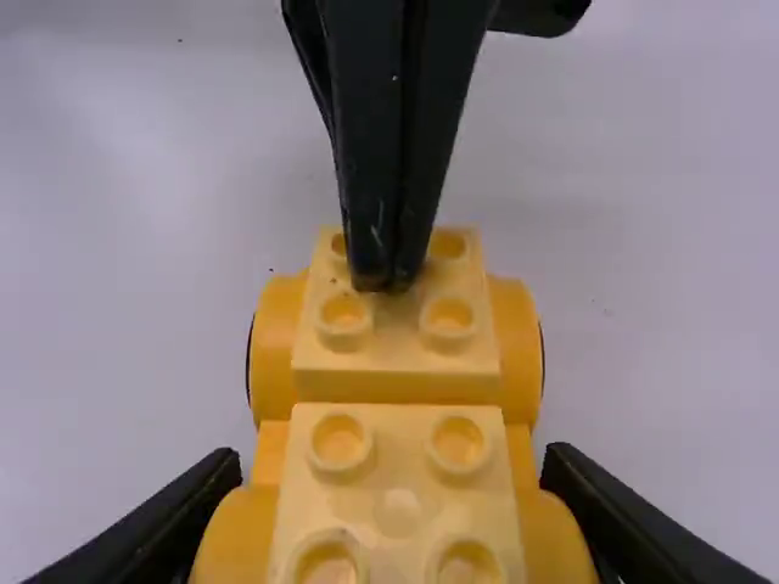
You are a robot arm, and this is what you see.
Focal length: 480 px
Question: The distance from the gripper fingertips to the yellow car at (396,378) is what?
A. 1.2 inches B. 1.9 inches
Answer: A

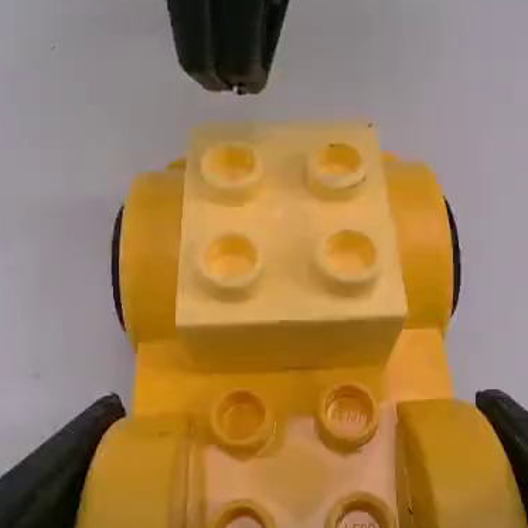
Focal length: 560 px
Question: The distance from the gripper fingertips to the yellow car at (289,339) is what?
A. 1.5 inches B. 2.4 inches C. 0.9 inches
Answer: C

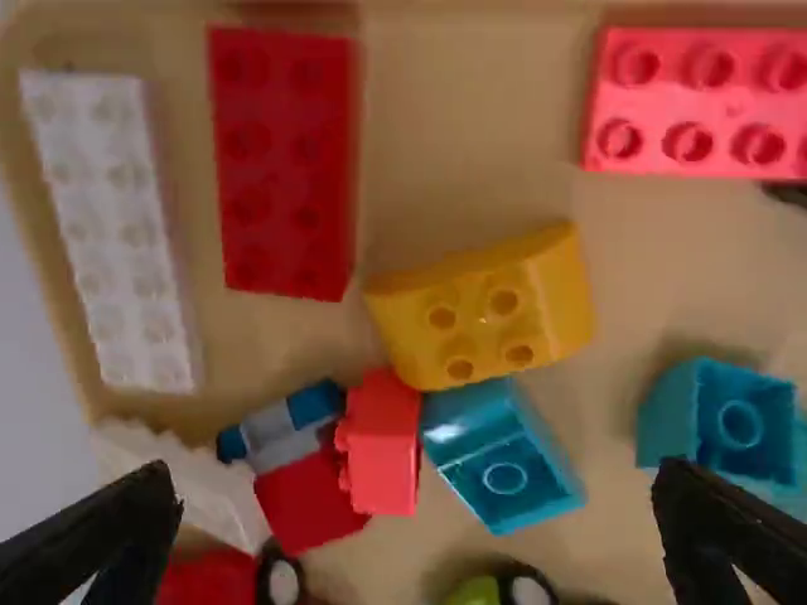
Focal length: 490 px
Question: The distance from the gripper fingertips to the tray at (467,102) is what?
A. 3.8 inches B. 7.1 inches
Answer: A

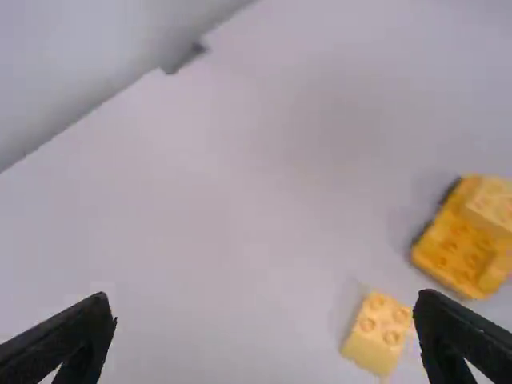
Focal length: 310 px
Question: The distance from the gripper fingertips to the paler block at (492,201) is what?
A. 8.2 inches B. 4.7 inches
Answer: A

